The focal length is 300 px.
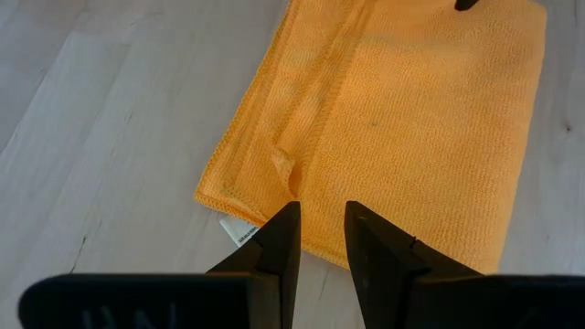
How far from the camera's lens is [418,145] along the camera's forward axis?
181mm

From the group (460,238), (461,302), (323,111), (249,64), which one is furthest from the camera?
(249,64)

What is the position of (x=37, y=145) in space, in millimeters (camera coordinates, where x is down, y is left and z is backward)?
(-14, 166, -188)

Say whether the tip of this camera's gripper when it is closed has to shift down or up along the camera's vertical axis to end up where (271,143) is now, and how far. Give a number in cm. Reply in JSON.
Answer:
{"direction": "up", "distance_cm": 3.4}

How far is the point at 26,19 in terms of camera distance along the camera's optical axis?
8.51 inches

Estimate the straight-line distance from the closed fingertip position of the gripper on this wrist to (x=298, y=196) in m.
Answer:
0.062

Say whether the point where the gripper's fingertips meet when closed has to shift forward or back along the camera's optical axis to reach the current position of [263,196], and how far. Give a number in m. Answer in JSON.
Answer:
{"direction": "forward", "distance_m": 0.064}

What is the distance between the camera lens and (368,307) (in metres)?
0.081

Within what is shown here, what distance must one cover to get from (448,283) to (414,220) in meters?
0.127

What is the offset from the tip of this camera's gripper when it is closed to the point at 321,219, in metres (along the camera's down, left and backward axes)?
(0.010, -0.005, -0.058)

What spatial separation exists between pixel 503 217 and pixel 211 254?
0.547ft

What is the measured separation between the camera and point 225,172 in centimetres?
17.8

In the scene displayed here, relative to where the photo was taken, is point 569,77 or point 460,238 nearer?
point 460,238

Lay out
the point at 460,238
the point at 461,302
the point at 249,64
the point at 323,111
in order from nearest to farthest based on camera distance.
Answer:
the point at 461,302
the point at 460,238
the point at 323,111
the point at 249,64

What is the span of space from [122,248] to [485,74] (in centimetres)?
24.8

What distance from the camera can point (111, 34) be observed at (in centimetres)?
21.3

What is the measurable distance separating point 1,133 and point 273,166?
0.591ft

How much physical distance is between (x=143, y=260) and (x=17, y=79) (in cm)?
15.7

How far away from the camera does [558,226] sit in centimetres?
17.5

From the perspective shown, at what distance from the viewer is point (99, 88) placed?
200 mm

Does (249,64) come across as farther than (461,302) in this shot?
Yes

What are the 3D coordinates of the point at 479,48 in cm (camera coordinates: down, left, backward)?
(-7.8, -12.2, -19.3)

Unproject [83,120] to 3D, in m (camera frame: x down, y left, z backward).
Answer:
(-0.031, 0.140, -0.194)

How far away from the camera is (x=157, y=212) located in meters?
0.177

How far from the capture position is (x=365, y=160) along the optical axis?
17.7cm

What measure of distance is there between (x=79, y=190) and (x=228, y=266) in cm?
16.8
